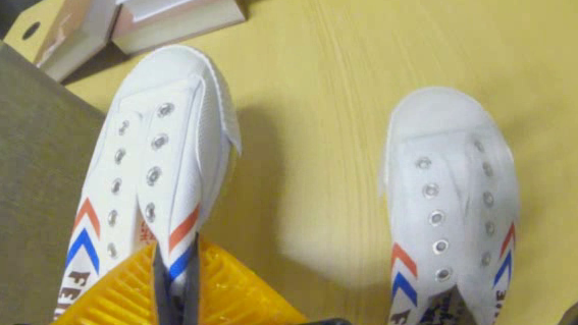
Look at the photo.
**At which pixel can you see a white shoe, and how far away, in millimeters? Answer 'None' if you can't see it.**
(x=156, y=144), 141 mm

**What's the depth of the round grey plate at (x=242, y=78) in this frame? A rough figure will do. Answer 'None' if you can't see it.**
None

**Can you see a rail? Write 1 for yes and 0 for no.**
0

